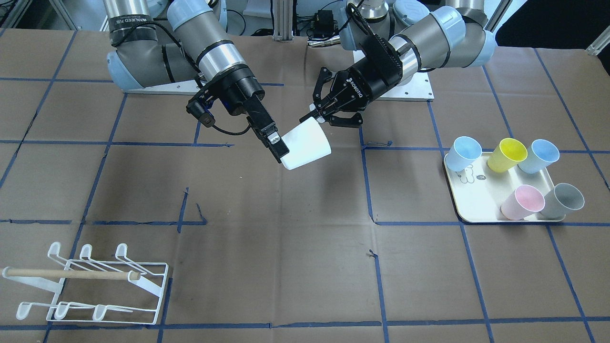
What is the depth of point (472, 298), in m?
0.78
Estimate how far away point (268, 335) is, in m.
0.72
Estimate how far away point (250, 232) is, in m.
0.84
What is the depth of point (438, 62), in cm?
69.5
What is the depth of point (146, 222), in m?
0.83
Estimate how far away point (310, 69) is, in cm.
112.7
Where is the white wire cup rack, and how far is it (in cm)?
(140, 300), 74.6 cm
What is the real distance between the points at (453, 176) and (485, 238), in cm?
18.5
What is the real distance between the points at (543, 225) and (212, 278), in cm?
86.7
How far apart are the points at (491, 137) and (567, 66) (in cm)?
50.8
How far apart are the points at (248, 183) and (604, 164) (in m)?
1.05
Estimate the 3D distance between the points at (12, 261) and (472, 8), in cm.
115.3
